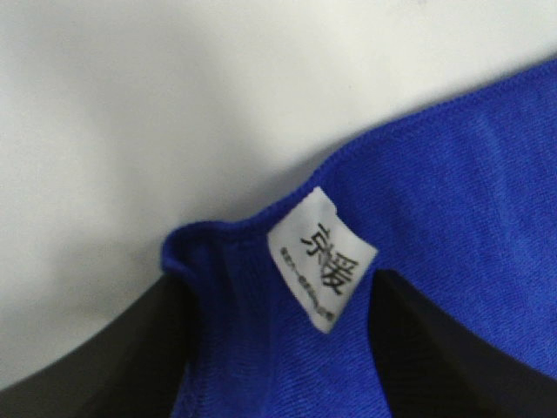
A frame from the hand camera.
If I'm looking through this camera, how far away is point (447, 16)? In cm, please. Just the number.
14.4
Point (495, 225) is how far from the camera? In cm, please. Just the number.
14.6
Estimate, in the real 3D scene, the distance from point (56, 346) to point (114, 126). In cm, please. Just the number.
6.3
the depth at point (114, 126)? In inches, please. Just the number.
4.7
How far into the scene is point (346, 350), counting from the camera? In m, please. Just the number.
0.133
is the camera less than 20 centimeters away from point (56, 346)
yes
